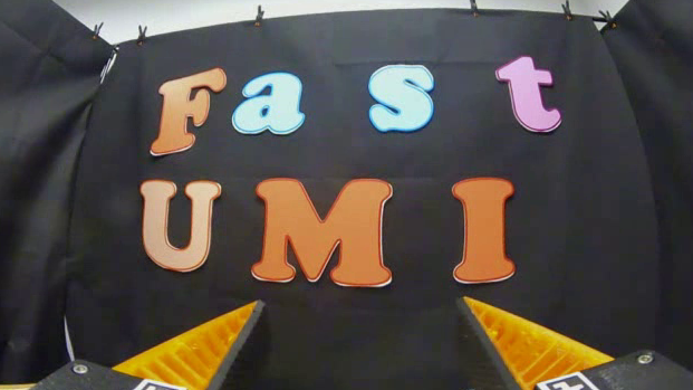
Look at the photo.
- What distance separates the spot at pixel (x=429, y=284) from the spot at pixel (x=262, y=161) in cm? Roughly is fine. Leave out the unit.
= 60
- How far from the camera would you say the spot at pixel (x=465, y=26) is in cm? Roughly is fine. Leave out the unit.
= 114
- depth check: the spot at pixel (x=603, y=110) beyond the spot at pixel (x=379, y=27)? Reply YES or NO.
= NO
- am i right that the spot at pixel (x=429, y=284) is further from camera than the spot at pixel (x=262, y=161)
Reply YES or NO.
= NO
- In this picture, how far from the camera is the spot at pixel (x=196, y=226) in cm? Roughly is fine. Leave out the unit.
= 100
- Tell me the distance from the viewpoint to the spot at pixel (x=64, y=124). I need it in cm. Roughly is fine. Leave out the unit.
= 105
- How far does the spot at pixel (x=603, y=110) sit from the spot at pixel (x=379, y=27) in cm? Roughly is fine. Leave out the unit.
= 85
